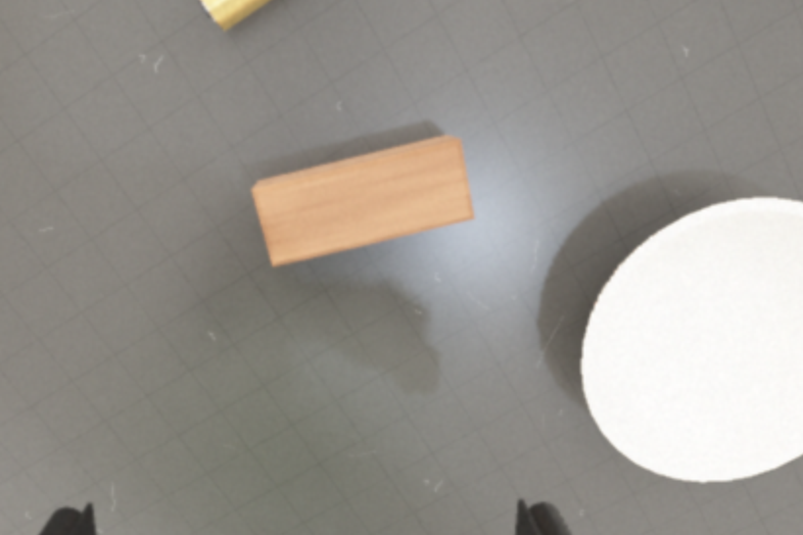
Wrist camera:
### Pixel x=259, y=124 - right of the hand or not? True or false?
False

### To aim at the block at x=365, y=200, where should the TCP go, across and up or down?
The planar move that aligns the end effector with the block at x=365, y=200 is 1.5 cm right and 6.9 cm up.

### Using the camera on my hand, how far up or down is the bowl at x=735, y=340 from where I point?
The TCP, moving up or down in the tool frame to center on the bowl at x=735, y=340, needs to go 2.3 cm up.

